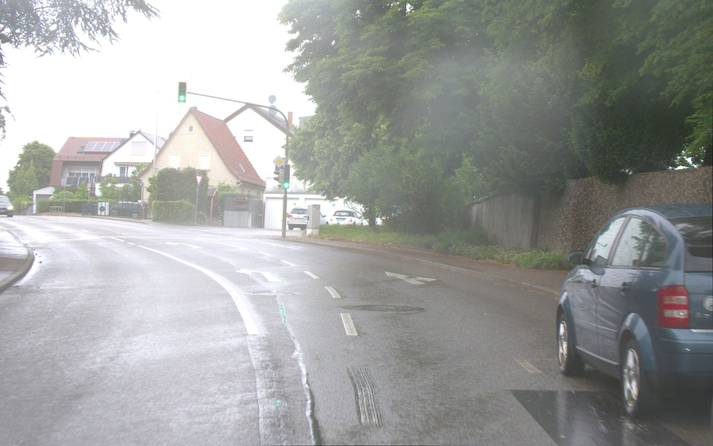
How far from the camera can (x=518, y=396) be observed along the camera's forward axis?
33.5ft

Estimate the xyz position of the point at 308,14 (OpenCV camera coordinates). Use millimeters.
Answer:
(-1494, -6593, 41392)

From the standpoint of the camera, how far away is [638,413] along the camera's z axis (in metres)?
8.78

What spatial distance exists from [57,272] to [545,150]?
14.8 meters

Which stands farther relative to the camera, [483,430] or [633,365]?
[633,365]

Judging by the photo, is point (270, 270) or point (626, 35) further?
point (270, 270)

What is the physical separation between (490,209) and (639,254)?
42.9 m

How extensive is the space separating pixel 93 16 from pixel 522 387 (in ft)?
69.0

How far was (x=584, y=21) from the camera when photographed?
1054 inches

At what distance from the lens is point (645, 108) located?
25.9m

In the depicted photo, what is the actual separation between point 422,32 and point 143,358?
25841 mm

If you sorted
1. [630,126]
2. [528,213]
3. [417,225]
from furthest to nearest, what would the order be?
[417,225] → [528,213] → [630,126]

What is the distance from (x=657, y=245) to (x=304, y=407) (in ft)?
9.46

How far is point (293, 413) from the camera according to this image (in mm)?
9394

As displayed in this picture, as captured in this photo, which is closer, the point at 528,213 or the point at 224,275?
the point at 224,275

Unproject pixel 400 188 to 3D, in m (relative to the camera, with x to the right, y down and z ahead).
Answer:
(1.91, -1.19, 51.77)

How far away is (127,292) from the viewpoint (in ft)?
69.0

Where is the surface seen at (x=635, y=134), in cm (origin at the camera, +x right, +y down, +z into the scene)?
(573, -170, 2594)

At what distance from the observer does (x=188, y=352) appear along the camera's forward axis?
1297 centimetres

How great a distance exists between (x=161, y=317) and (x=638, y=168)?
13146 millimetres

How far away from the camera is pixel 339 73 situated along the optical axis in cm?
3777

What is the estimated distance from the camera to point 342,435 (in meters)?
8.45

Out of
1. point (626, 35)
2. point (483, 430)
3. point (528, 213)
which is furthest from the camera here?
point (528, 213)
